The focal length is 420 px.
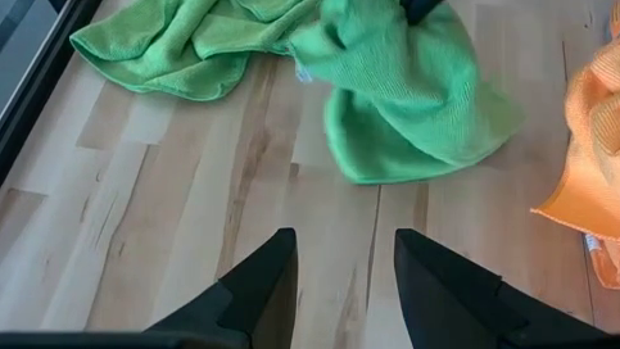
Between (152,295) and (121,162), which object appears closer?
(152,295)

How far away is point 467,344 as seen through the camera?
0.067m

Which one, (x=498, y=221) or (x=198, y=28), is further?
(x=198, y=28)

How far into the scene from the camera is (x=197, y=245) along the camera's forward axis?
369 mm

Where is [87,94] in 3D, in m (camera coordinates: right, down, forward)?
(-0.239, -0.086, 0.444)

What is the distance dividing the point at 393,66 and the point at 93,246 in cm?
30.1

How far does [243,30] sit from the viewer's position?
0.455 m

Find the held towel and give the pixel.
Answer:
(410, 105)

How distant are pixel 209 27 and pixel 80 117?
0.551 ft

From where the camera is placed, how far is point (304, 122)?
423 mm

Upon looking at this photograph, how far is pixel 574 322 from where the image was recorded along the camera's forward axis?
60 mm

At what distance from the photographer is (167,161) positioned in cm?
40.7

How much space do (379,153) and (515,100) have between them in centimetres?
17.1

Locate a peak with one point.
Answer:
(410, 27)

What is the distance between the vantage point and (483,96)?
1.094ft

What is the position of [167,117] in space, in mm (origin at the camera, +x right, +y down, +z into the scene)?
(-147, -59, 429)

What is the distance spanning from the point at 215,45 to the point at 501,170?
316 millimetres

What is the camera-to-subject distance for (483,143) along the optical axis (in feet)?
1.115

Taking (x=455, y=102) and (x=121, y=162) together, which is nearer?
(x=455, y=102)
